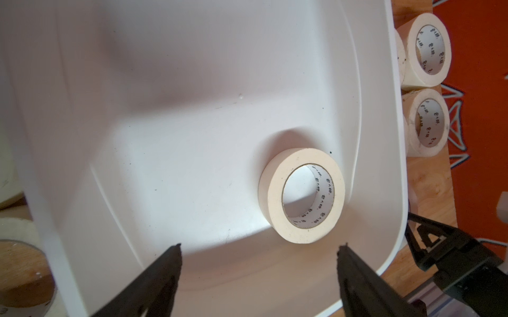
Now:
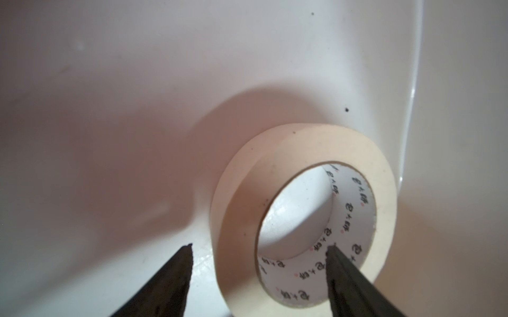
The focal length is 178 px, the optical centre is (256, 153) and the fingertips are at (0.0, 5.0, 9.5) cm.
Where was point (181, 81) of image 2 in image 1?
[267, 119]
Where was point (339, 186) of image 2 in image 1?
[320, 186]
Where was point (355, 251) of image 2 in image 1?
[321, 215]
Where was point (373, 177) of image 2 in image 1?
[335, 180]
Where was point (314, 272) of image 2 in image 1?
[301, 222]
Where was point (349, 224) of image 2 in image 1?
[321, 205]
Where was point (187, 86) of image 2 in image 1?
[268, 121]
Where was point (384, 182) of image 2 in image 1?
[339, 184]
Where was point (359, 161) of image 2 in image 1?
[330, 170]
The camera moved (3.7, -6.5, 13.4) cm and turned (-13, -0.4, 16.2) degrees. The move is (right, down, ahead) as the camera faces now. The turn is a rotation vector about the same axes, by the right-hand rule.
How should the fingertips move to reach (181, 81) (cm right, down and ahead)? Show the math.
Same point in image 1: (267, 119)
Lens distortion: small
With the camera's turn undone = (267, 119) rotated by (13, 0.4, -16.2) degrees = (252, 73)
Parallax in x = 252 - 181 = 71 px
Pixels from centre = 252 - 256 = -4 px
Depth = (focal length * move right - pixels from centre * move ahead) / parallax = (178 * 3.7 - (-4) * 13.4) / 71 = (658.6 - (-53.6)) / 71 = 712.2 / 71 = 10.0 cm
Right of the camera ≈ -4.2 cm
Down from the camera ≈ -3.8 cm
From the fingertips = (right, down, depth) - fingertips = (-4.2, -3.8, 10.0) - (0.0, 5.0, 9.5) = (-4.2, -8.8, 0.5) cm
Would closing now pinch that exact spot? no
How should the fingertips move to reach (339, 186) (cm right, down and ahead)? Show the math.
Same point in image 1: (320, 186)
Lens distortion: small
With the camera's turn undone = (320, 186) rotated by (13, 0.4, -16.2) degrees = (322, 127)
Parallax in y = 127 - 186 = -59 px
Pixels from centre = 127 - 153 = -26 px
Depth = (focal length * move down - pixels from centre * move ahead) / parallax = (178 * (-6.5) - (-26) * 13.4) / (-59) = (-1157 - (-348.4)) / (-59) = -808.6 / (-59) = 13.7 cm
Right of the camera ≈ 6.5 cm
Down from the camera ≈ 2.4 cm
From the fingertips = (right, down, depth) - fingertips = (6.5, 2.4, 13.7) - (0.0, 5.0, 9.5) = (6.5, -2.6, 4.2) cm
Would closing now pinch that exact spot? no
